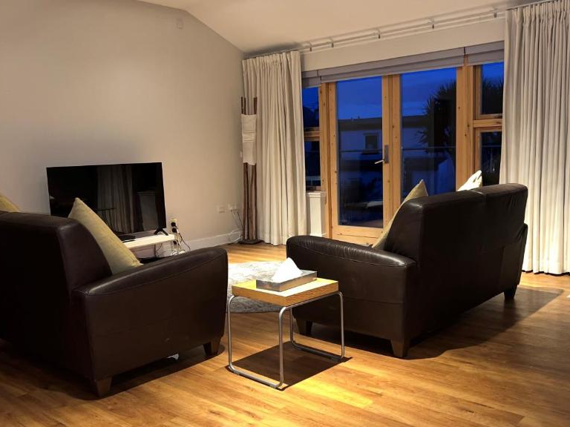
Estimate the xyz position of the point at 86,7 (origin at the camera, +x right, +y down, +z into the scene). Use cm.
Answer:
(-201, -209, 584)

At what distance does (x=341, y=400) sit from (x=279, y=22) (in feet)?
16.2

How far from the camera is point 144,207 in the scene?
6.15 metres

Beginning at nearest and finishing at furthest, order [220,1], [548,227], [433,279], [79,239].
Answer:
1. [79,239]
2. [433,279]
3. [548,227]
4. [220,1]

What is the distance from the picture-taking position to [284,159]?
719 centimetres

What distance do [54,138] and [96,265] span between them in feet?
10.7

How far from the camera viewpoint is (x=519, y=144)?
17.4ft

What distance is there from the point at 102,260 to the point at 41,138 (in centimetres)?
319

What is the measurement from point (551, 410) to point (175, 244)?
15.3 ft

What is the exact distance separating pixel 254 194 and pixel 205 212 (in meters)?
0.72

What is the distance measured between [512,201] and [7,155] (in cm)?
436

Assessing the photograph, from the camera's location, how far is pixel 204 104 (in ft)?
23.2

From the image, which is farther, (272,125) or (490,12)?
(272,125)

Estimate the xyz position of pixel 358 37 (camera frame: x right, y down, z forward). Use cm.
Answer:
(84, -199, 646)

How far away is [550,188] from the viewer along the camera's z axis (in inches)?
202

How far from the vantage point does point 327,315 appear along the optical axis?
3487 millimetres

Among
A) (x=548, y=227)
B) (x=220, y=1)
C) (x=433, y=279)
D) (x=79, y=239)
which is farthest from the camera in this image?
(x=220, y=1)

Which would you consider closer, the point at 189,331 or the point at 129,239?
the point at 189,331

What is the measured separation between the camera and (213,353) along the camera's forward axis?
3.42 meters

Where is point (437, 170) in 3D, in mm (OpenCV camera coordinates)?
(1704, -485, 6354)

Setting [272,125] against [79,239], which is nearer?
[79,239]

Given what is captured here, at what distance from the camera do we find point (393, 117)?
21.3ft

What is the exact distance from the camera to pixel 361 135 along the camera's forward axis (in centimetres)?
688
